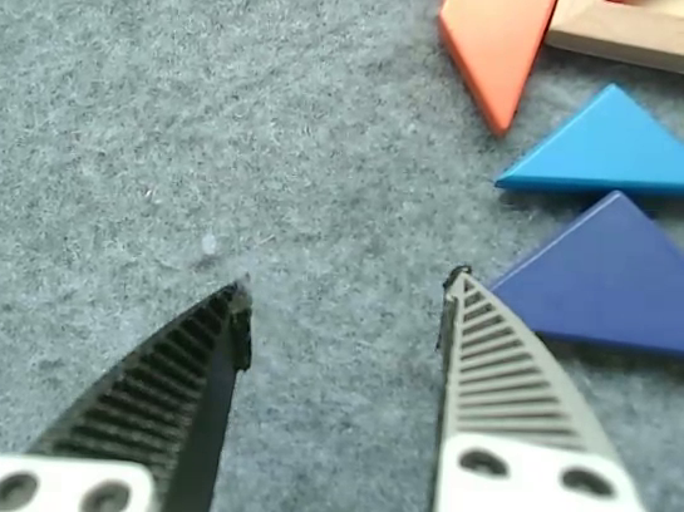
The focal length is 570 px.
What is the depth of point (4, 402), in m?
0.167
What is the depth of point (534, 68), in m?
0.144
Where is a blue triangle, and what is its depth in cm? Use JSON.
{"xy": [613, 147], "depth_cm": 12.8}
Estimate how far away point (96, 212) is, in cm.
17.0
